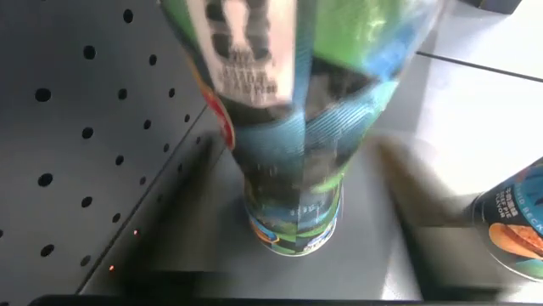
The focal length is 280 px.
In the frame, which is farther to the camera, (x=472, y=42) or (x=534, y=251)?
(x=472, y=42)

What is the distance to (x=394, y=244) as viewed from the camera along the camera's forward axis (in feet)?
0.651

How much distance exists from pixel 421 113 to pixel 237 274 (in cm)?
21.7

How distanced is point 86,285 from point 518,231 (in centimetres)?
24.5

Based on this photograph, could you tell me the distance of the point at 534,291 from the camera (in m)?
0.176

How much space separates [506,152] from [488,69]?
0.110 m

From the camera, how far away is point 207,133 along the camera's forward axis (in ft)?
0.695

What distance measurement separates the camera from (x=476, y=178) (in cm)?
22.2

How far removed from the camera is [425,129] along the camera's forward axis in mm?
250

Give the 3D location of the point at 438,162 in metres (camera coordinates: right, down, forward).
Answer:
(0.142, 0.005, 0.232)

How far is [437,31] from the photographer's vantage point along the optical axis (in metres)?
0.323

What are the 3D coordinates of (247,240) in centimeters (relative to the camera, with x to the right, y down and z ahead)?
(-1.7, 6.1, 20.5)

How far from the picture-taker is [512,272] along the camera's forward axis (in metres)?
0.178

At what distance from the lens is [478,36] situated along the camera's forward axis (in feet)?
1.039

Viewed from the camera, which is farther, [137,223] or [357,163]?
[357,163]

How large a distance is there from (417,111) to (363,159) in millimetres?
80

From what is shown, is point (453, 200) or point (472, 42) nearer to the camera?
point (453, 200)
